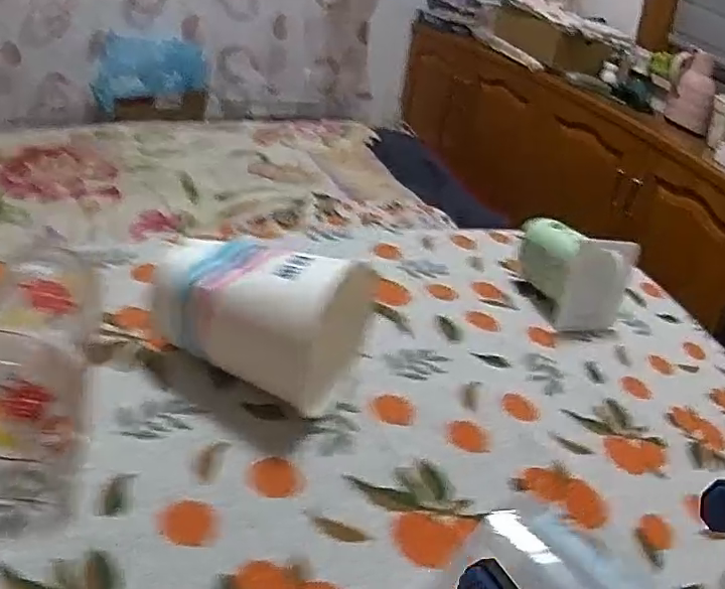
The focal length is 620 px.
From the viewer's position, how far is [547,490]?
0.27m

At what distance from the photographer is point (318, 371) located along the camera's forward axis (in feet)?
0.84

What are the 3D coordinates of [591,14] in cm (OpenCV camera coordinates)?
(89.0, -103.6, 201.7)

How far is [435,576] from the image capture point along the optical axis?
21.5cm

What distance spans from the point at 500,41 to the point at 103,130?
1.30m

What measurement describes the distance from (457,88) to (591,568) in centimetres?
215.2

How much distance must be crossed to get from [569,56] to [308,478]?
183.0cm

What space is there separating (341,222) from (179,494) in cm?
89.4

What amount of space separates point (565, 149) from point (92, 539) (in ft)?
5.72

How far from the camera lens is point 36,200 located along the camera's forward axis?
3.225 ft

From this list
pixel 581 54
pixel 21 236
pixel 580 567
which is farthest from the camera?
pixel 581 54

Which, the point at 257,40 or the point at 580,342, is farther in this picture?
the point at 257,40

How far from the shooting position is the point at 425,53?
7.454ft

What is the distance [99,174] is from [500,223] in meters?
0.80

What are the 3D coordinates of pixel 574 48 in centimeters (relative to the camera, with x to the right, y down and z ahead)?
(68.0, -75.7, 172.6)

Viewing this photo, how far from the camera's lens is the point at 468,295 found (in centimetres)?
40.2

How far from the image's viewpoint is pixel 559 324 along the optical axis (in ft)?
1.27

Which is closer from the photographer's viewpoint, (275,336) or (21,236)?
(275,336)

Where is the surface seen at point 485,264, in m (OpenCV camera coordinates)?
(0.090, -0.023, 0.446)

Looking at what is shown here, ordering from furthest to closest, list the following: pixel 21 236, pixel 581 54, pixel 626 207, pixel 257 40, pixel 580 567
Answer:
pixel 257 40, pixel 581 54, pixel 626 207, pixel 21 236, pixel 580 567

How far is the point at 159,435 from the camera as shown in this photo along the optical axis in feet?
0.80

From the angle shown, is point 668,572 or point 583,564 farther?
point 668,572

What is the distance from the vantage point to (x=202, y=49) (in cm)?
200.3
